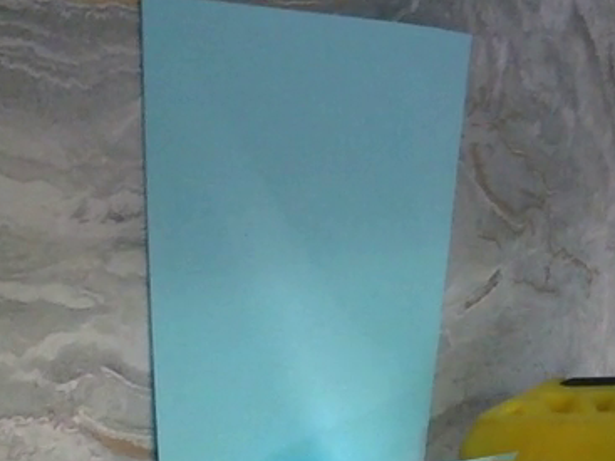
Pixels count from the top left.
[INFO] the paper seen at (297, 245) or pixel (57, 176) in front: pixel (57, 176)
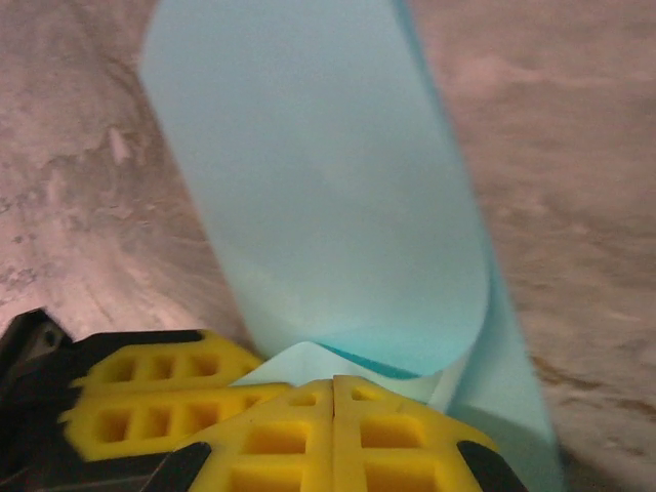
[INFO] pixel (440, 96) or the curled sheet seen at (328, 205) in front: pixel (440, 96)
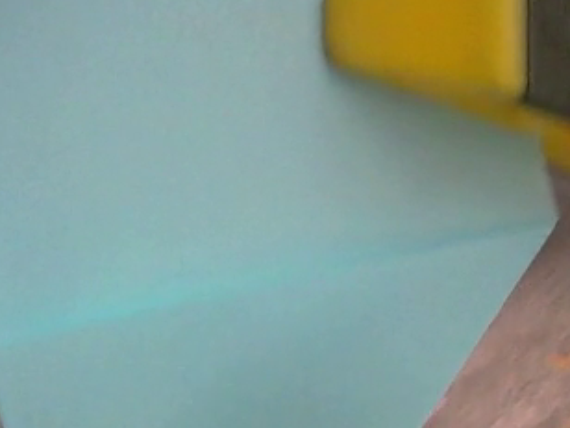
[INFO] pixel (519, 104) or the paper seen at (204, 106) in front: pixel (519, 104)
